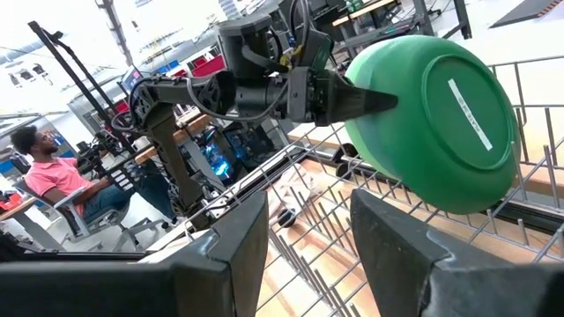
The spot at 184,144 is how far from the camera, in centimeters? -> It's roughly 265 centimeters from the lens.
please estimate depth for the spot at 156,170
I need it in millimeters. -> Approximately 2586 millimeters.
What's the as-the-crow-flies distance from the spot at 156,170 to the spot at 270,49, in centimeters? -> About 251 centimeters, straight-line.
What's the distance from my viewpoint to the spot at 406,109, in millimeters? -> Somewhere near 322 millimeters.
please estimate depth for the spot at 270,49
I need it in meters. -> Somewhere near 0.36 meters.
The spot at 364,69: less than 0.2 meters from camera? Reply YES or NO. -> NO.
